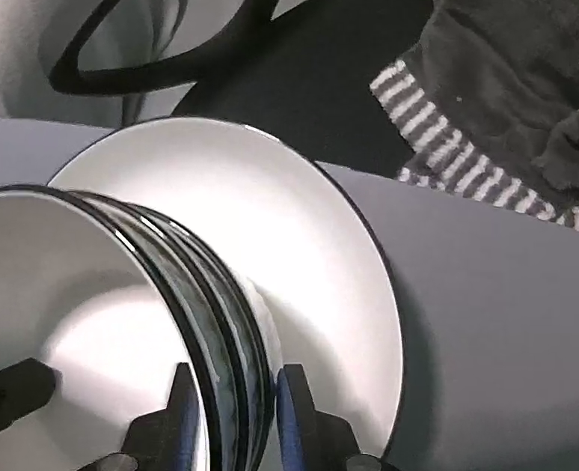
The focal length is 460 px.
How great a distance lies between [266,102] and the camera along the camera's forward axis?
42.6cm

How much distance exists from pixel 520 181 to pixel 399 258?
0.745 feet

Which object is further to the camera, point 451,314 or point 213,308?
point 451,314

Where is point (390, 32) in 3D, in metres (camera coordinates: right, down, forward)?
(0.100, -0.193, 0.405)

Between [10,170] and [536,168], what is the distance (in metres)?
0.384

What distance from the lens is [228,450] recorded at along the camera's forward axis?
0.278 ft

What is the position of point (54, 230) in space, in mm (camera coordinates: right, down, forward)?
(-64, -2, 114)

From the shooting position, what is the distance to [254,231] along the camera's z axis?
0.158m

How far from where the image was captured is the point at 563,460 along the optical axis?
0.157 m

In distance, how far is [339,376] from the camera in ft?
0.468

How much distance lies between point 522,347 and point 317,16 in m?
0.372

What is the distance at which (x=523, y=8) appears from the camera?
285 millimetres

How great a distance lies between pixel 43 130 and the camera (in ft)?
0.770

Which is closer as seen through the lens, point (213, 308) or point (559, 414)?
point (213, 308)

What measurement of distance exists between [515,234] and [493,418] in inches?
2.96

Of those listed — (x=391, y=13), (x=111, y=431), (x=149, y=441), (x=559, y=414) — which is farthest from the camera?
(x=391, y=13)

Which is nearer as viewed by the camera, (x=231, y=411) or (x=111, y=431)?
(x=231, y=411)

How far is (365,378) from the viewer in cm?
14.0

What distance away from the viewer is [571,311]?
164 millimetres

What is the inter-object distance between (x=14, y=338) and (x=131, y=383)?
41 mm

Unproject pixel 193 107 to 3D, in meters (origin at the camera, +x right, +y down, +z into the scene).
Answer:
(-0.094, -0.130, 0.446)

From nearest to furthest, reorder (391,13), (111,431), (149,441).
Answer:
(149,441)
(111,431)
(391,13)

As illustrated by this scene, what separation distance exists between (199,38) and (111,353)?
98.2 centimetres
